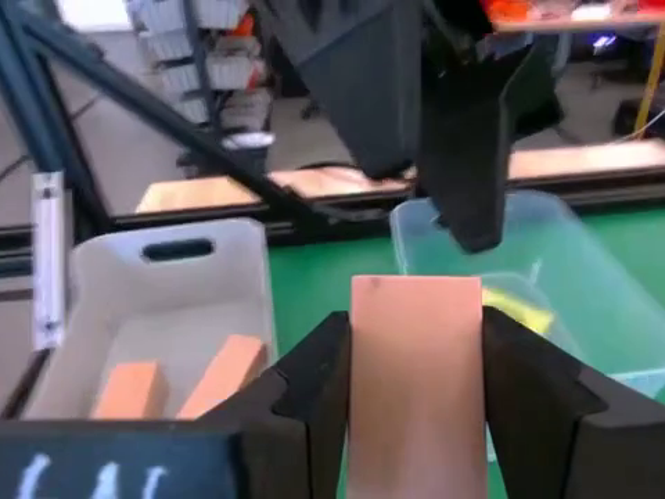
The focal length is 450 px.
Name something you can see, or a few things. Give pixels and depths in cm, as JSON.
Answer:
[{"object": "peach-orange bar", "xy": [416, 362], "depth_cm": 9.4}]

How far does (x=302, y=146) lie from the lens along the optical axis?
108.65 inches

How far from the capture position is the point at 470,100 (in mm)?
149

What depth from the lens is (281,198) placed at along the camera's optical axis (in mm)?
437

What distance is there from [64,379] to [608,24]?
7.734 feet

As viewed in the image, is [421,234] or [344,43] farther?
[421,234]

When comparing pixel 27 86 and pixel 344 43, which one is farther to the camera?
pixel 27 86

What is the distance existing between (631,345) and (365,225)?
0.884 ft

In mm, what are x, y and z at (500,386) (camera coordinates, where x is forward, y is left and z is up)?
(80, -31, -25)

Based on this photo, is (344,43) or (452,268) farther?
(452,268)

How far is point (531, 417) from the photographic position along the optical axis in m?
0.069

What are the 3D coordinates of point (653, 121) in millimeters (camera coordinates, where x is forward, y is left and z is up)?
(2443, -1853, 741)

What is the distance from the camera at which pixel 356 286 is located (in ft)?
0.334

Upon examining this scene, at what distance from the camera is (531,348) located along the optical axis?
7.8 centimetres

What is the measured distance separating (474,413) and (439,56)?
124 millimetres

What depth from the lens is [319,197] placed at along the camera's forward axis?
0.519 metres

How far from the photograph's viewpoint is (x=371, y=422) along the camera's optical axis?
93 millimetres

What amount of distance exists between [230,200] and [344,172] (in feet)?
0.494
